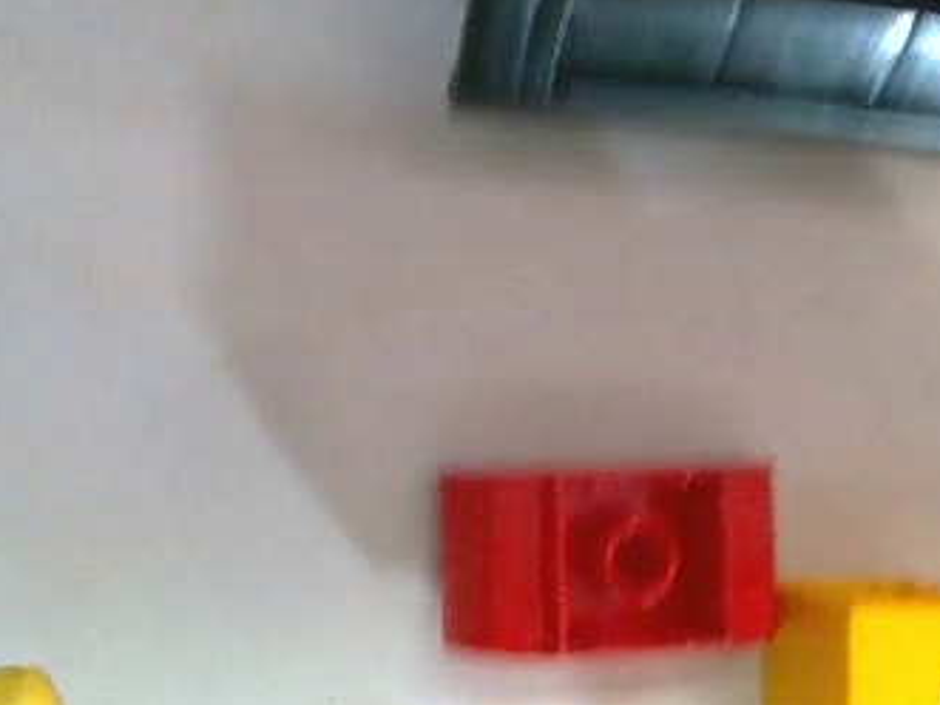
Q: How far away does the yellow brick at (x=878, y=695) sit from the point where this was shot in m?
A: 0.189 metres
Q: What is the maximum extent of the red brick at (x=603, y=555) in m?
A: 0.060 metres
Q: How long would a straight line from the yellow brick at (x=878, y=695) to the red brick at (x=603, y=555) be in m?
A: 0.053 metres
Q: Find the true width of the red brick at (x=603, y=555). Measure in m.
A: 0.030 metres
